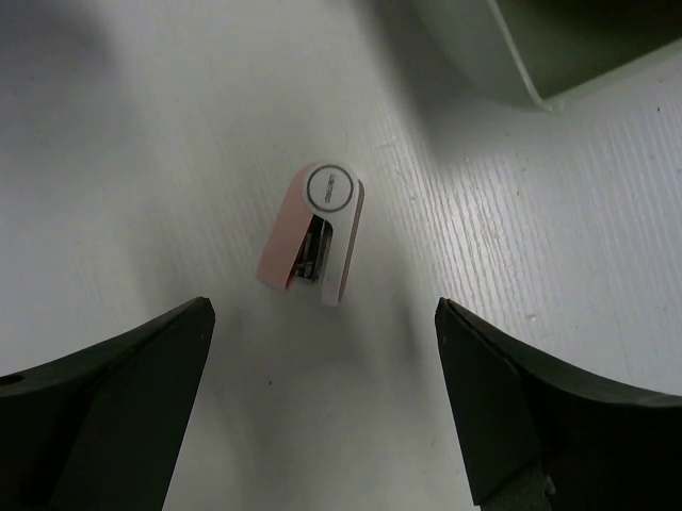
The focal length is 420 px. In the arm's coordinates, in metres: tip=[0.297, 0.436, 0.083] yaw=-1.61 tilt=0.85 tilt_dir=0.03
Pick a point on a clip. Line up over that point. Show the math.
Clip: at (312, 240)
Going straight down, the gripper lands at: (335, 294)
Error right in the picture ≈ -0.011 m
Error up in the picture ≈ 0.025 m
Picture right, in the arm's axes = (cos(yaw), sin(yaw)) = (cos(-1.61), sin(-1.61)) = (-0.039, -0.999)
Picture up, in the arm's axes = (-sin(yaw), cos(yaw)) = (0.999, -0.039)
Move = error right × picture right + error up × picture up = -0.011 × (-0.039, -0.999) + 0.025 × (0.999, -0.039) = (0.025, 0.010) m
Target = tip + move = (0.297, 0.436) + (0.025, 0.010) = (0.322, 0.446) m
Distance to move = √(0.025² + 0.010²) = 0.027 m
Lined up already (within 0.02 m)? 0.027 ≥ 0.02, so no
